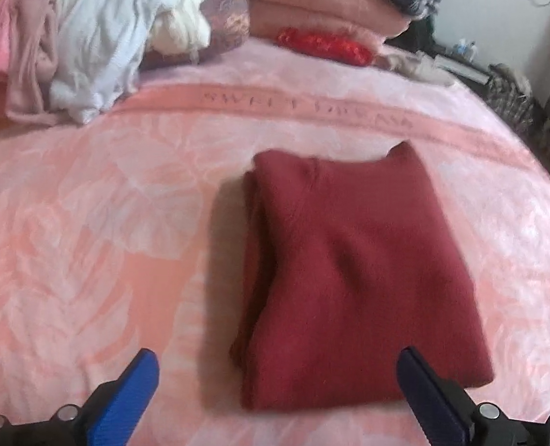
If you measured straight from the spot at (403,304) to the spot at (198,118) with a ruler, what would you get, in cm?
42.4 centimeters

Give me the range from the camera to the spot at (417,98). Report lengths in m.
0.661 meters

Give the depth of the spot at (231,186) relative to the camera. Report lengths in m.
0.366 meters

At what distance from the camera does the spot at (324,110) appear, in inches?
20.9 inches

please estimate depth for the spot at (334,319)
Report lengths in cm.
21.7 centimeters

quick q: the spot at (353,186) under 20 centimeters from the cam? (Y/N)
N

